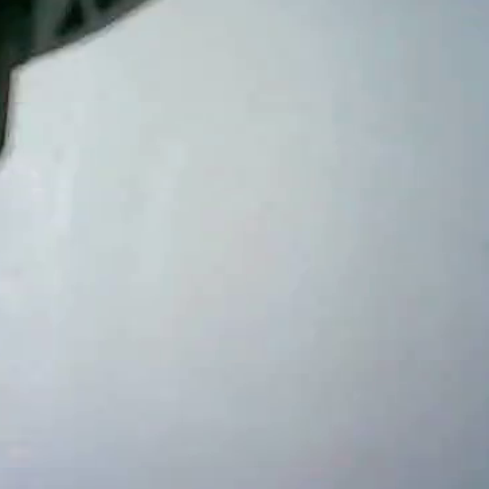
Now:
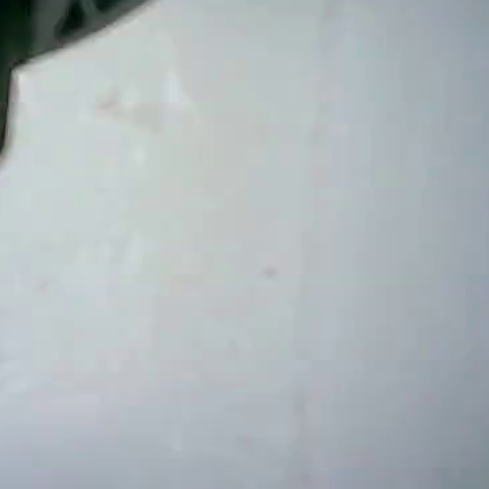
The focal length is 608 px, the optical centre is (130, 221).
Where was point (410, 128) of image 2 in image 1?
[401, 212]
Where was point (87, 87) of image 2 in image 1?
[126, 153]
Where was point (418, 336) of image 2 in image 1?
[401, 400]
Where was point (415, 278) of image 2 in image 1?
[400, 346]
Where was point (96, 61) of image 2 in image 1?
[136, 131]
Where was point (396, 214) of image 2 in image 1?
[386, 287]
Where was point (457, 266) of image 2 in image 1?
[437, 338]
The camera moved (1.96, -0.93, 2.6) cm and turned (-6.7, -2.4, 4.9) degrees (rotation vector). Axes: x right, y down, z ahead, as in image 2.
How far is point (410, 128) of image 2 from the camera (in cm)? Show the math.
Same point in image 1: (401, 212)
Lens distortion: small
Corrected for the turn = (401, 212) rotated by (6.7, 2.4, -4.9) degrees = (430, 115)
Disparity in x = 430 - 410 = 20 px
Pixels from centre = 430 - 130 = 300 px
Depth = (focal length * move right - pixels from centre * move ahead) / disparity = (608 * 1.96 - 300 * 2.6) / 20 = (1191.68 - 780) / 20 = 411.68 / 20 = 20.6 cm
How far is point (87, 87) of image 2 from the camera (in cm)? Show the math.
Same point in image 1: (126, 153)
Lens distortion: small
Corrected for the turn = (126, 153) rotated by (6.7, 2.4, -4.9) degrees = (143, 79)
Disparity in x = 143 - 87 = 56 px
Pixels from centre = 143 - 130 = 13 px
Depth = (focal length * move right - pixels from centre * move ahead) / disparity = (608 * 1.96 - 13 * 2.6) / 56 = (1191.68 - 33.8) / 56 = 1157.88 / 56 = 20.7 cm
